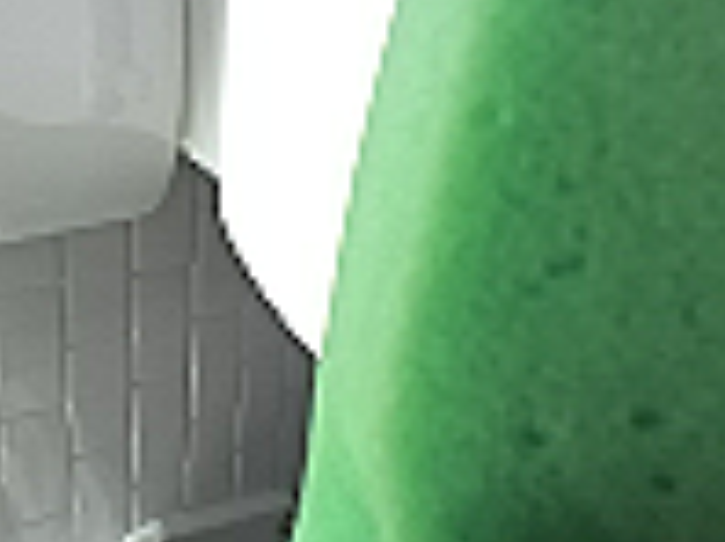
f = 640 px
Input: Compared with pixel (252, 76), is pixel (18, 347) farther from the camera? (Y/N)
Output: Y.
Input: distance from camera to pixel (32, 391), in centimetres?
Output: 75.1 centimetres.
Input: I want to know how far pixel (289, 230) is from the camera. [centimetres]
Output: 40.3 centimetres.
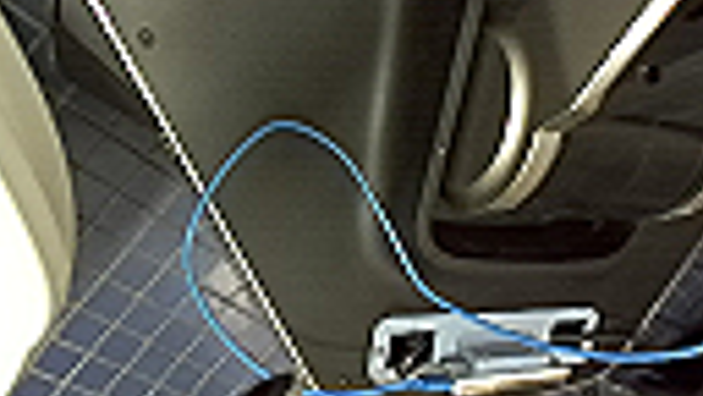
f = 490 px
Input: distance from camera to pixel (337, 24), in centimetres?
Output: 30.8 centimetres.
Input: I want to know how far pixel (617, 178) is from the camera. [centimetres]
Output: 29.7 centimetres.
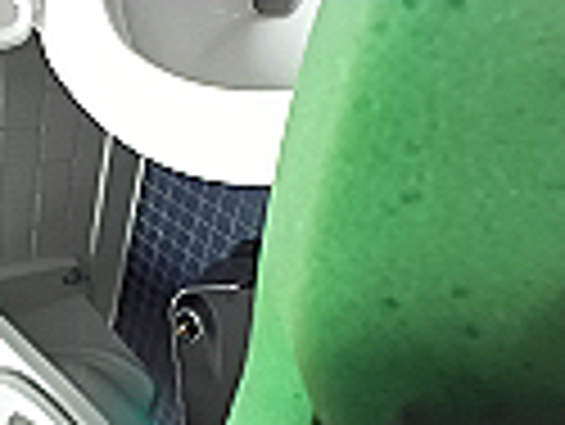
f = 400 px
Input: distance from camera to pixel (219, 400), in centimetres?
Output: 62.7 centimetres.
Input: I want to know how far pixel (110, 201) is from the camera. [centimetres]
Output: 103.3 centimetres.
